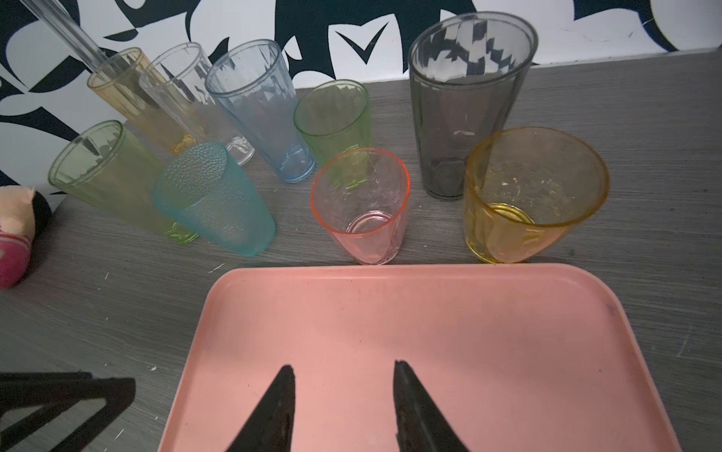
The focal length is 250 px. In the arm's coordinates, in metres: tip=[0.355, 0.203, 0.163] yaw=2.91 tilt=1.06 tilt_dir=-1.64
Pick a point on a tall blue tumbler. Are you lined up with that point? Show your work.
Tall blue tumbler: pixel (244, 95)
Going straight down, the gripper lands at: (393, 387)
Error right in the picture ≈ -0.097 m
Error up in the picture ≈ 0.221 m
Picture right, in the arm's axes = (cos(yaw), sin(yaw)) = (cos(2.91), sin(2.91)) = (-0.973, 0.230)
Picture up, in the arm's axes = (-sin(yaw), cos(yaw)) = (-0.230, -0.973)
Move = error right × picture right + error up × picture up = -0.097 × (-0.973, 0.230) + 0.221 × (-0.230, -0.973) = (0.044, -0.237) m
Target = tip + move = (0.355, 0.203) + (0.044, -0.237) = (0.399, -0.034) m
Distance to move = √(0.044² + (-0.237)²) = 0.241 m
Lined up (within 0.02 m)? 0.241 ≥ 0.02, so no
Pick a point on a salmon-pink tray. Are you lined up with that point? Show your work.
Salmon-pink tray: pixel (515, 341)
Going straight down, the gripper lands at: (393, 387)
Error right in the picture ≈ 0.103 m
Error up in the picture ≈ 0.028 m
Picture right, in the arm's axes = (cos(yaw), sin(yaw)) = (cos(2.91), sin(2.91)) = (-0.973, 0.230)
Picture up, in the arm's axes = (-sin(yaw), cos(yaw)) = (-0.230, -0.973)
Move = error right × picture right + error up × picture up = 0.103 × (-0.973, 0.230) + 0.028 × (-0.230, -0.973) = (-0.107, -0.004) m
Target = tip + move = (0.355, 0.203) + (-0.107, -0.004) = (0.248, 0.199) m
Distance to move = √((-0.107)² + (-0.004)²) = 0.107 m
Lined up (within 0.02 m)? 0.107 ≥ 0.02, so no
